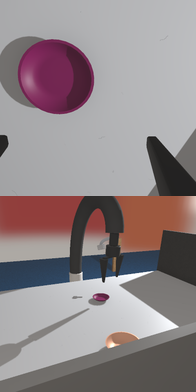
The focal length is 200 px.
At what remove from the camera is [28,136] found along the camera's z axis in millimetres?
266

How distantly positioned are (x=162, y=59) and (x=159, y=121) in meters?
0.08

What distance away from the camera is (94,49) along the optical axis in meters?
0.23

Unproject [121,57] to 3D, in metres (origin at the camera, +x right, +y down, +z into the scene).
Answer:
(0.027, -0.046, 0.226)

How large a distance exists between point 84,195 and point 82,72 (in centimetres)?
18.1

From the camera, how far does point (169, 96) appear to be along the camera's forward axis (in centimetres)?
23.7

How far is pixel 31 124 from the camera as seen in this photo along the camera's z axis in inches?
10.23

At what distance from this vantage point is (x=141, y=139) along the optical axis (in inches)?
10.12

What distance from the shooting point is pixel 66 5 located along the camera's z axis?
0.21m

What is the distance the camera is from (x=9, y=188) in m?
0.29

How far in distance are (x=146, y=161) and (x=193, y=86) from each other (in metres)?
0.12

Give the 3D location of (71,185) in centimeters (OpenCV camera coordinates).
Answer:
(-3.8, 12.4, 28.7)

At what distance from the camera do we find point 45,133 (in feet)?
0.86

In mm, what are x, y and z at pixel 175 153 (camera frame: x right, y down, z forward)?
(103, 74, 261)

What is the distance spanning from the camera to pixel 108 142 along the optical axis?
0.859 ft

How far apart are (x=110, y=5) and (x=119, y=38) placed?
0.04 meters

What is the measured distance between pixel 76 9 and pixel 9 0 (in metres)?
0.07
